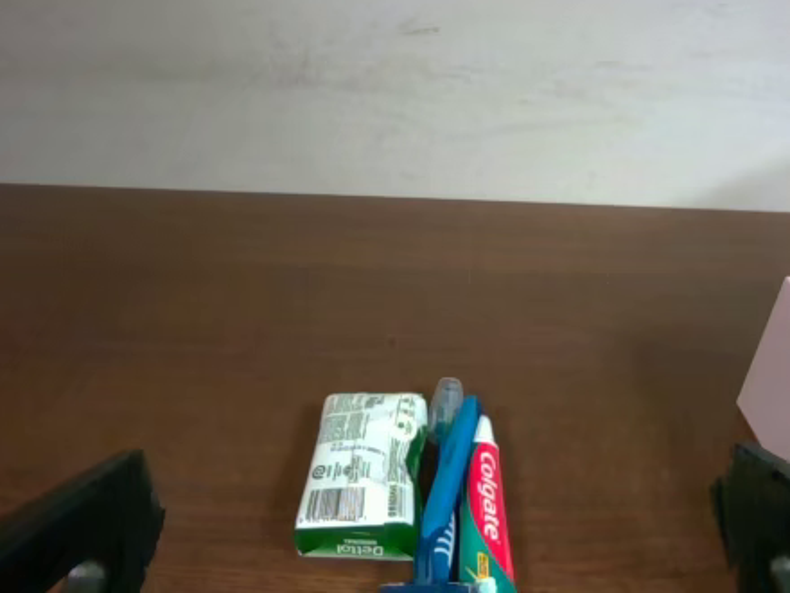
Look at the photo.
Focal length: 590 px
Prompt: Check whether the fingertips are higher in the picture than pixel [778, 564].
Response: Yes.

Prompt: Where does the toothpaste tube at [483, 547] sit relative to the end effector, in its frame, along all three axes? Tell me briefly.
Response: About 17 mm to the right, 144 mm down and 102 mm forward.

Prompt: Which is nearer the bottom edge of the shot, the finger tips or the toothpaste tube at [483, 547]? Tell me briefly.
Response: The toothpaste tube at [483, 547] is nearer the bottom of the shot than the finger tips.

